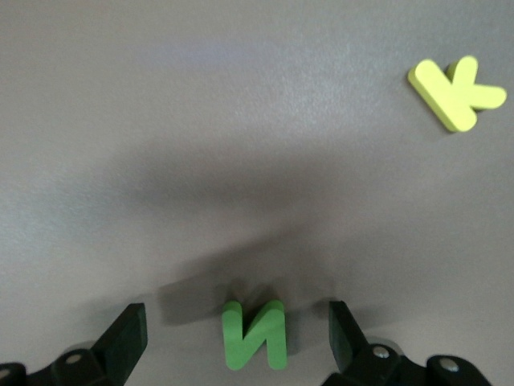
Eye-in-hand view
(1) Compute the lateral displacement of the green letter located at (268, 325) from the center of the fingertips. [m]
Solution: Right: 0.015 m.
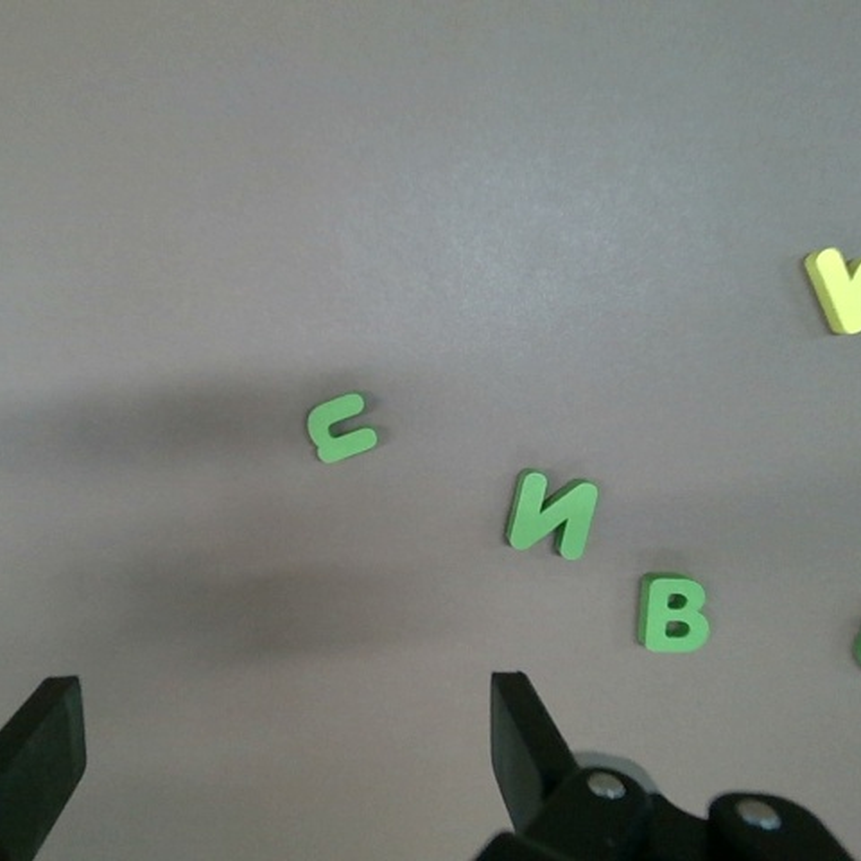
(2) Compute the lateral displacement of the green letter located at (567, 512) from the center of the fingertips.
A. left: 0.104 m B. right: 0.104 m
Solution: B. right: 0.104 m
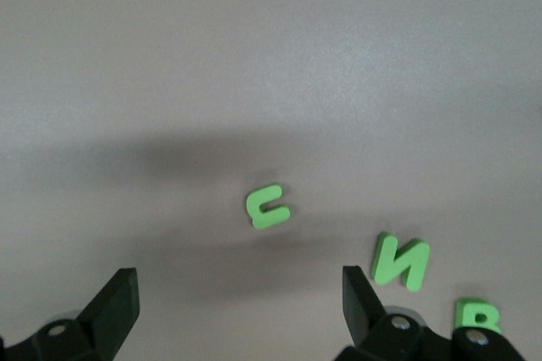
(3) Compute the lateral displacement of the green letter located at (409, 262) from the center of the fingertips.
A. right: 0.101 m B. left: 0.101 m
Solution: A. right: 0.101 m
